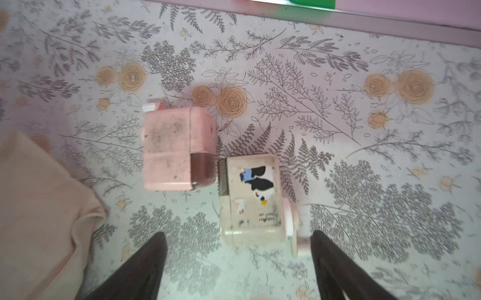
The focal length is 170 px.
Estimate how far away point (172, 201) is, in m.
0.216
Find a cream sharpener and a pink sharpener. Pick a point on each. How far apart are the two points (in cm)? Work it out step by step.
Cream sharpener: pixel (249, 200), depth ≈ 16.0 cm
Pink sharpener: pixel (177, 150), depth ≈ 16.3 cm
Difference in the image plane ≈ 8.3 cm
Depth difference = 16.3 - 16.0 = 0.3 cm
Total distance = √(difference in the image plane² + depth difference²) = √(8.3² + 0.3²) = 8.3 cm
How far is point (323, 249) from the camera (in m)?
0.083
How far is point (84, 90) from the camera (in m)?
0.245
